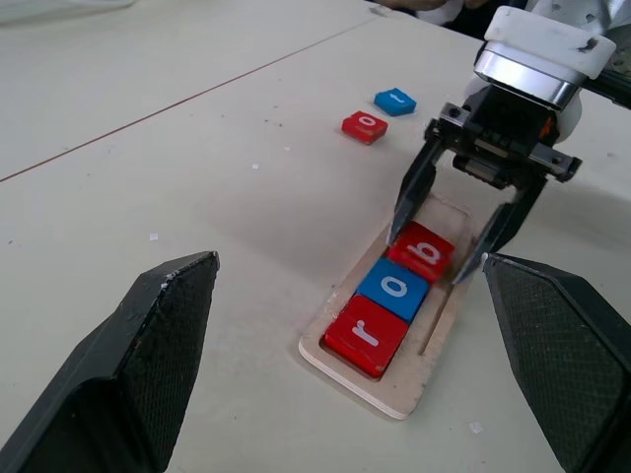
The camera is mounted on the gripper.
Identify whichever of the spot at pixel column 413, row 235 and the wooden tray at column 414, row 392 lies farther from the camera.
Answer: The spot at pixel column 413, row 235
What's the camera depth reading for the spot at pixel column 54, row 297?
Answer: 169 mm
Which is the more distant of the spot at pixel column 487, row 112 and the spot at pixel column 367, row 113?
Answer: The spot at pixel column 367, row 113
How far away does the spot at pixel column 450, row 382 sit from the point where this was shot?
Answer: 180 mm
depth from camera for the spot at pixel column 300, row 55
Answer: 415 mm
